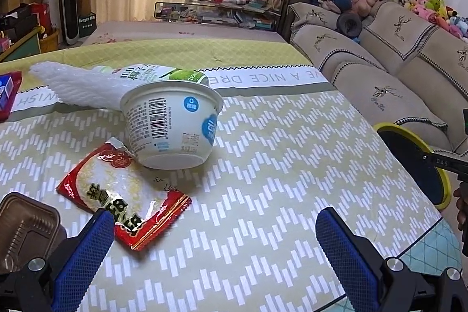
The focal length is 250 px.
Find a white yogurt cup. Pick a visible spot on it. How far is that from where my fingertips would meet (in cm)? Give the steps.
Where the fingertips would meet: at (211, 209), depth: about 13.1 cm
White yogurt cup: at (170, 117), depth: about 18.6 cm
Ahead = object depth - fingertip depth = 18.6 - 13.1 = 5.5 cm
Right of the fingertips: about -3.1 cm
Down from the fingertips: about -5.5 cm
Distance = sqrt(ahead^2 + right^2 + down^2) = sqrt(5.5^2 + (-3.1)^2 + (-5.5)^2) = 8.4 cm
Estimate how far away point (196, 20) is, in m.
2.344
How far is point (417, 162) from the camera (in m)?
0.445
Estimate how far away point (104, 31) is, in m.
2.021
